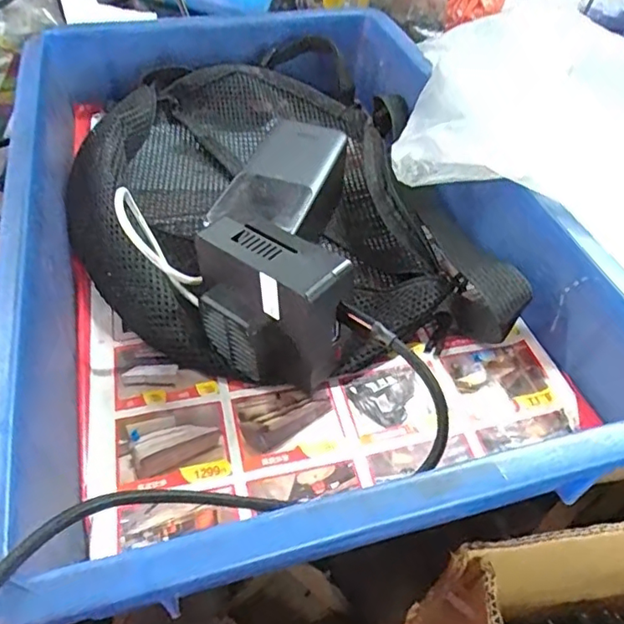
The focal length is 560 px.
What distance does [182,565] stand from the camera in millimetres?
177

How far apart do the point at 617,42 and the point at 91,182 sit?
1.193ft

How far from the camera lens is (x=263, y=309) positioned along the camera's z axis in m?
0.27

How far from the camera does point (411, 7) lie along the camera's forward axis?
0.59 m

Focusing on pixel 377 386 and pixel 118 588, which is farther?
pixel 377 386

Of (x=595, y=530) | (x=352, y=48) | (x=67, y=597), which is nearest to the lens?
(x=67, y=597)

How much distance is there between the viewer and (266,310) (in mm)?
272

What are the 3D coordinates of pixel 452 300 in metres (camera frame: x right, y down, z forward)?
(0.083, -0.007, 0.333)

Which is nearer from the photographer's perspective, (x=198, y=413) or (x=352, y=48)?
(x=198, y=413)

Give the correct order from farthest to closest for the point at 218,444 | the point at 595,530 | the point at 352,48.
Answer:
the point at 352,48 > the point at 595,530 > the point at 218,444

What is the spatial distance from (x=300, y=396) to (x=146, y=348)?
0.308 feet

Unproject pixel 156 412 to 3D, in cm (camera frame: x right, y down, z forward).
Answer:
(-8.2, 5.3, 29.4)

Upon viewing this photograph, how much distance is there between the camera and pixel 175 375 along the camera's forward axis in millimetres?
313

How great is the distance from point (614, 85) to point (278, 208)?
0.25 m

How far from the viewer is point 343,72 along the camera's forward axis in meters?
0.48

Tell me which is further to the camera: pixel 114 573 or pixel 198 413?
pixel 198 413

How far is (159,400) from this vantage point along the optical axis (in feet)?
0.98

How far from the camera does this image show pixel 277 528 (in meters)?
0.18

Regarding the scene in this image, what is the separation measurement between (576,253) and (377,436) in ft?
0.46

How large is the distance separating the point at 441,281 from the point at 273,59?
0.27m

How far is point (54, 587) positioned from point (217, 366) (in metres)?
0.15

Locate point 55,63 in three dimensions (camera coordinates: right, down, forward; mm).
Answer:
(-195, -190, 429)

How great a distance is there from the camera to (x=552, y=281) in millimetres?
308
